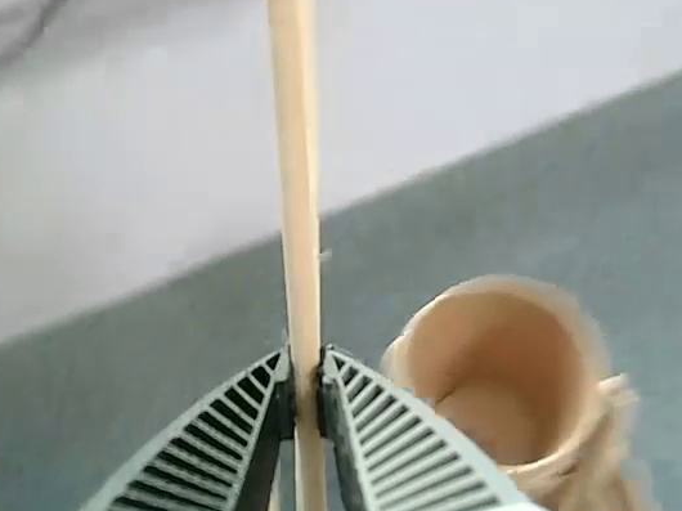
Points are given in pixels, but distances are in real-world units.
the point at (246, 88) / the point at (674, 464) distance - 370 mm.
Distance (the point at (602, 444), the point at (351, 371)) - 149 mm.
depth at the point at (470, 25) - 444 mm.
the point at (351, 371) or the point at (602, 444) in front - The point at (351, 371).
